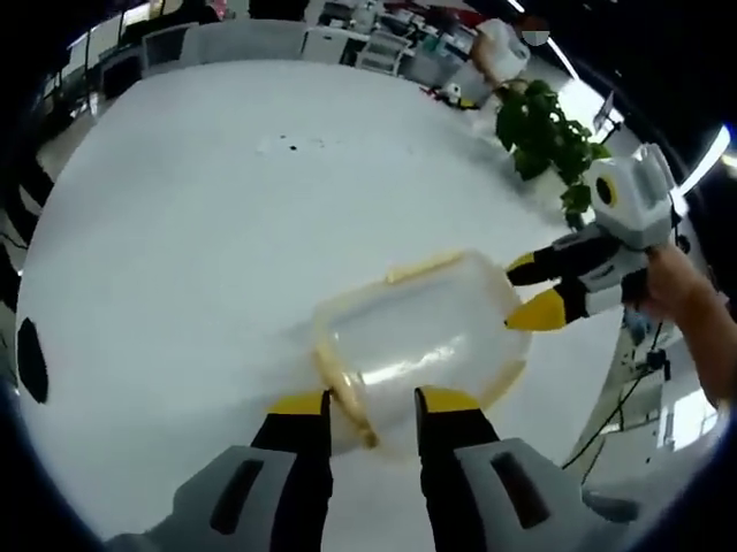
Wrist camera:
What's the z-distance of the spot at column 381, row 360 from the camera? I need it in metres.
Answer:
about 0.203 metres
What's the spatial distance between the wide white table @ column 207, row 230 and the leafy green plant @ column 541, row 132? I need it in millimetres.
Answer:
about 630 millimetres
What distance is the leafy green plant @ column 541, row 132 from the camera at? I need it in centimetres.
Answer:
about 37.7 centimetres
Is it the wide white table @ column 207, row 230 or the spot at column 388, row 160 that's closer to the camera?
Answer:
the wide white table @ column 207, row 230
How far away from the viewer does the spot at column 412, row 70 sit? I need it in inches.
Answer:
about 72.1 inches
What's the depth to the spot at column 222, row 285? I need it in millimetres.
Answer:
about 181 millimetres
